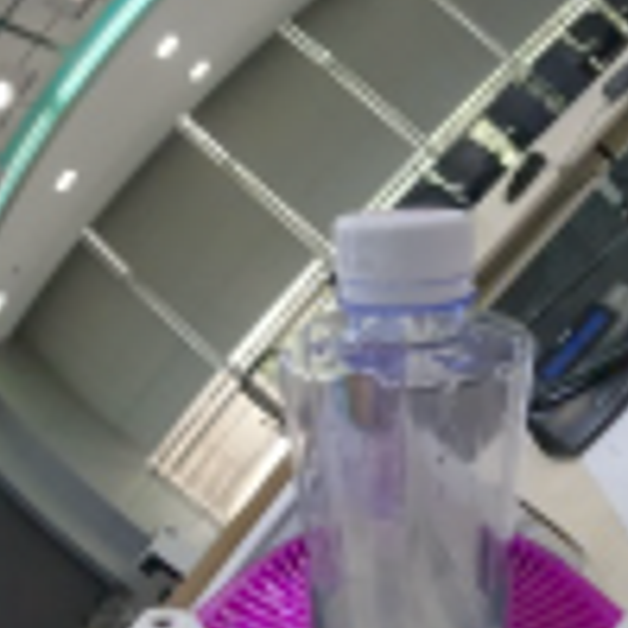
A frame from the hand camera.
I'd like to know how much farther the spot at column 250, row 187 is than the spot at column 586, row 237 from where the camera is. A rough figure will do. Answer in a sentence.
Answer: The spot at column 250, row 187 sits 3.3 m further back.
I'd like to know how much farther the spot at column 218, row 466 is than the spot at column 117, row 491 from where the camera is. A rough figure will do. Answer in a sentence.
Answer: The spot at column 218, row 466 sits 0.9 m further back.
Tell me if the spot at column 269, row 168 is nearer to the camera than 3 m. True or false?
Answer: false
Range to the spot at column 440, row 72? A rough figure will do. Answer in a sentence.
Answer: Its depth is about 5.0 m.
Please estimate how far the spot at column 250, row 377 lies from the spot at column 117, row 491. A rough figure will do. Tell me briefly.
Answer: Roughly 1.6 m in a straight line.
